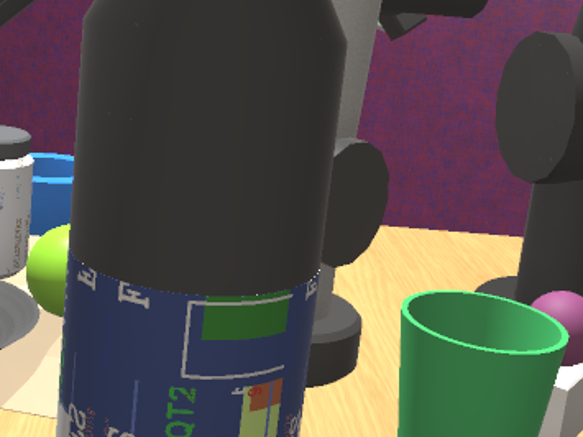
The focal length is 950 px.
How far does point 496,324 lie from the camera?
484 mm

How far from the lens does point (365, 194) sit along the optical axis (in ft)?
1.943

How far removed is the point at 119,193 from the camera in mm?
290

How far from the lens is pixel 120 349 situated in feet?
0.988

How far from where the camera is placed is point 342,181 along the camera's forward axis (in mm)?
570

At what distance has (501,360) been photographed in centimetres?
41.7

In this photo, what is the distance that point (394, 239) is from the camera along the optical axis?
93.8cm

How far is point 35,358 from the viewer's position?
58.7cm
